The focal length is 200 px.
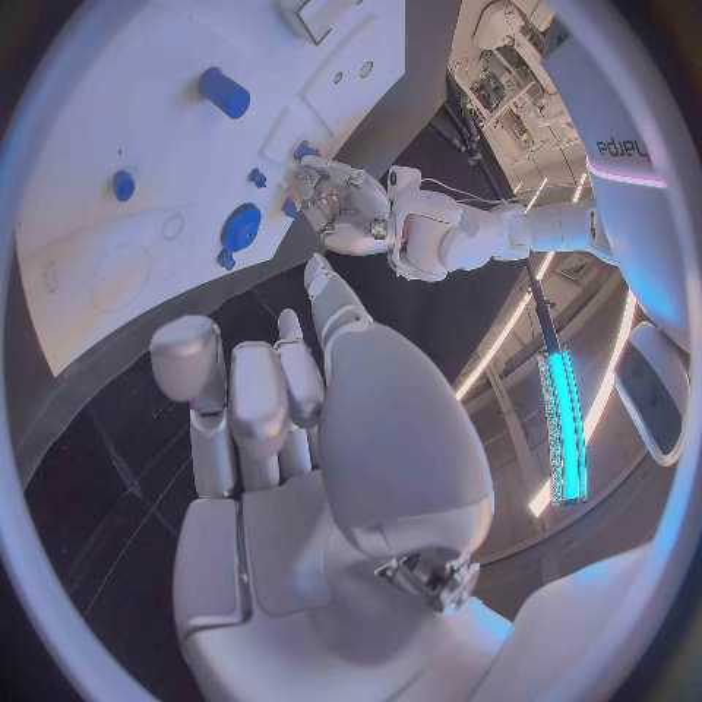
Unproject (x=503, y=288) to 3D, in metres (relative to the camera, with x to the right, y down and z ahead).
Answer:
(1.134, -0.352, 1.106)

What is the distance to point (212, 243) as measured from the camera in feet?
0.66

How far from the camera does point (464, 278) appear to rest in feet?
3.43

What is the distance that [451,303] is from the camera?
1.08 m

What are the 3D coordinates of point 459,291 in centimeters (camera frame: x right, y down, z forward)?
(71.0, -28.9, 106.9)

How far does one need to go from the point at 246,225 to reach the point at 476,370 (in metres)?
2.52

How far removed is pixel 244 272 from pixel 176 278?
171mm

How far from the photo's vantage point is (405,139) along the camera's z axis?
469 mm

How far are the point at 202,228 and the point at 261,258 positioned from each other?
0.632 feet

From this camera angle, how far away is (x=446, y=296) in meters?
1.07

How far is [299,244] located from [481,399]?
9.834 feet

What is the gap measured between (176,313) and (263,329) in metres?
0.72

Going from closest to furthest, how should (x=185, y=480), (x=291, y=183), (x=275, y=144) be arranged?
(x=275, y=144) < (x=291, y=183) < (x=185, y=480)

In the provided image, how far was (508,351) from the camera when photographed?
2.38 metres

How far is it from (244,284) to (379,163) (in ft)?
1.57

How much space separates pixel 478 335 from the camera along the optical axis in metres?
1.17

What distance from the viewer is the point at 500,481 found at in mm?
1986

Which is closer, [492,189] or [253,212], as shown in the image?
[253,212]

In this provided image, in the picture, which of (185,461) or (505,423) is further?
(505,423)

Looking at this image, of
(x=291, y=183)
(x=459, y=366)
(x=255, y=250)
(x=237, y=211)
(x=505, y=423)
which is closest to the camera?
(x=237, y=211)

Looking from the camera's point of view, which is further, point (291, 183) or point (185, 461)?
point (185, 461)

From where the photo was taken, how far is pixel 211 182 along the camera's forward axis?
136 mm

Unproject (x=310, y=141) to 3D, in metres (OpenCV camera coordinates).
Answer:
(-0.043, -0.218, 0.199)
